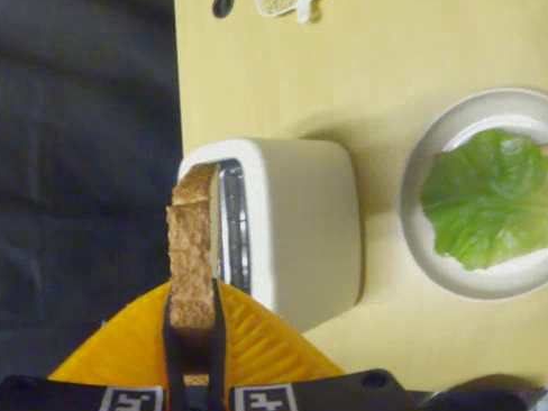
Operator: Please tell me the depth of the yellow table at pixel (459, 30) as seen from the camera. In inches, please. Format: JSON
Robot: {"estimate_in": 12.2}
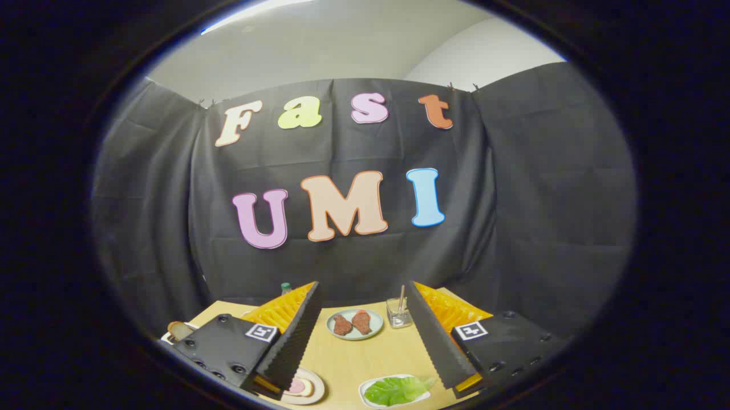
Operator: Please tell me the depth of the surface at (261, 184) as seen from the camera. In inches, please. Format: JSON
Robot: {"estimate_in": 30.4}
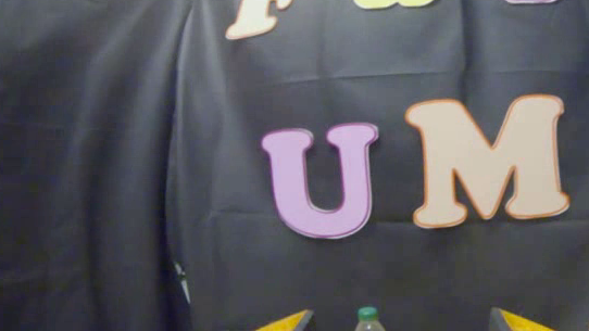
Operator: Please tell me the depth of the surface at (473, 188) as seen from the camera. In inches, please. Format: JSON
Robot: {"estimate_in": 27.5}
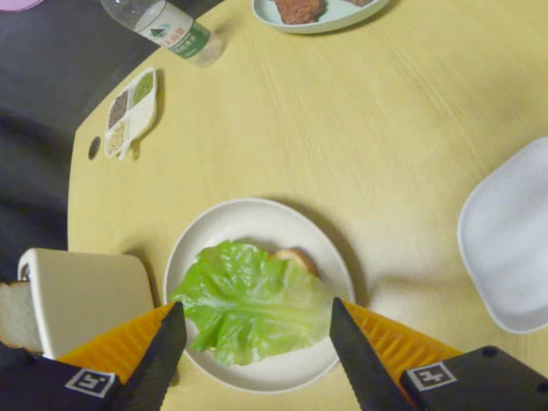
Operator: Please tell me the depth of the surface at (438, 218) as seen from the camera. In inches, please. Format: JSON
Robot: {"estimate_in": 8.4}
